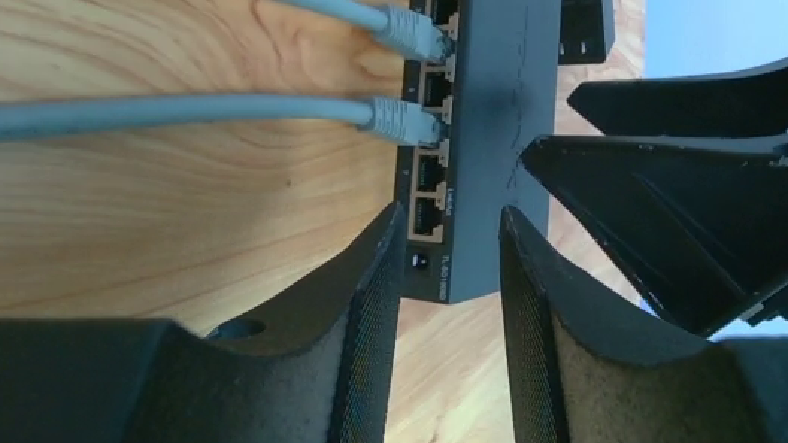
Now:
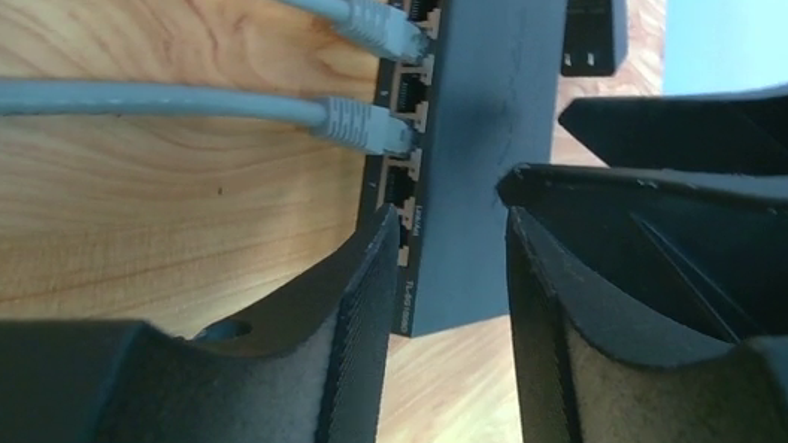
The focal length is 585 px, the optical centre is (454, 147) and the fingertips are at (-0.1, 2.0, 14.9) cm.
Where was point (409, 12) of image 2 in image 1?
[432, 17]
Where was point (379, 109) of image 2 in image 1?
[413, 105]
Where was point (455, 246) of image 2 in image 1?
[481, 223]
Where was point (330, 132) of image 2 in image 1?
[376, 127]
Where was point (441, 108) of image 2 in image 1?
[463, 101]
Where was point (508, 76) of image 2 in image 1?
[516, 69]
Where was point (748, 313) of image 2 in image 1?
[732, 252]
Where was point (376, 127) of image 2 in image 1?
[412, 122]
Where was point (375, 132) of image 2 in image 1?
[411, 125]
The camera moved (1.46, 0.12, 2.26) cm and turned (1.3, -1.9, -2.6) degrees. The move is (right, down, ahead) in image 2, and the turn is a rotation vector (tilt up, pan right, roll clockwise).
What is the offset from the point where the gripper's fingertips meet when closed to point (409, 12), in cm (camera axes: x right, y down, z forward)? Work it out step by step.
In image 1: (432, 17)
Lens distortion: small
Without the rotation = (432, 17) rotated by (-1.3, 1.9, 2.6) degrees = (457, 31)
Shift in x = 457 − 409 = 48 px
Pixels from centre = 457 − 454 = 3 px
Depth = (focal length × move right − pixels from centre × move ahead) / shift = (585 × 1.46 − 3 × 2.26) / 48 = (854.1 − 6.78) / 48 = 847.32 / 48 = 17.7 cm
Right of the camera = (x − centre x) × depth / focal length = (409 − 454) × 17.7 / 585 = -1.4 cm
Down from the camera = (y − centre y) × depth / focal length = (12 − 147) × 17.7 / 585 = -4.1 cm
From the fingertips = (right, down, depth) − fingertips = (-1.4, -4.1, 17.7) − (-0.1, 2.0, 14.9) = (-1.3, -6.1, 2.8) cm
Is that point where the fingertips would close? no
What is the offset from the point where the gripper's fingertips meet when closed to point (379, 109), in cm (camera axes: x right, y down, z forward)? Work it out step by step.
In image 1: (413, 105)
Lens distortion: small
Without the rotation = (413, 105) rotated by (-1.3, 1.9, 2.6) degrees = (434, 117)
Shift in x = 434 − 379 = 55 px
Pixels from centre = 434 − 454 = -20 px
Depth = (focal length × move right − pixels from centre × move ahead) / shift = (585 × 1.46 − (-20) × 2.26) / 55 = (854.1 − (-45.2)) / 55 = 899.3 / 55 = 16.4 cm
Right of the camera = (x − centre x) × depth / focal length = (379 − 454) × 16.4 / 585 = -2.1 cm
Down from the camera = (y − centre y) × depth / focal length = (109 − 147) × 16.4 / 585 = -1.1 cm
From the fingertips = (right, down, depth) − fingertips = (-2.1, -1.1, 16.4) − (-0.1, 2.0, 14.9) = (-2.0, -3.1, 1.5) cm
Is that point where the fingertips would close? no
